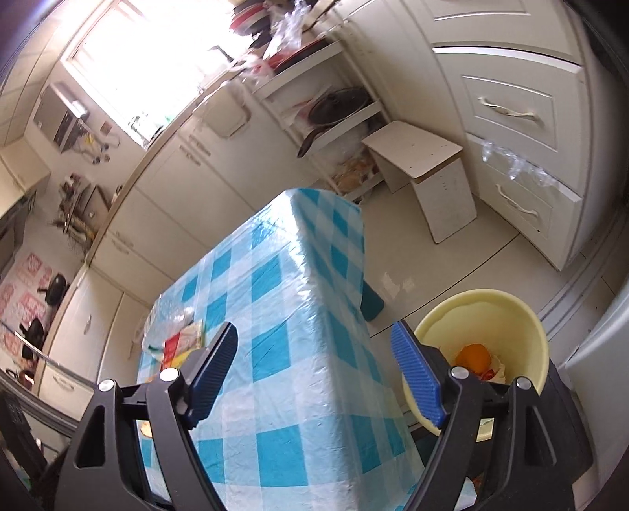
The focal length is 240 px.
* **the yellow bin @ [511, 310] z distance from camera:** 263mm.
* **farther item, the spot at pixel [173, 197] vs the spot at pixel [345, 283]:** The spot at pixel [173, 197].
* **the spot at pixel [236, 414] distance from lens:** 212mm.
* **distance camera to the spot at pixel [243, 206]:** 1167mm.
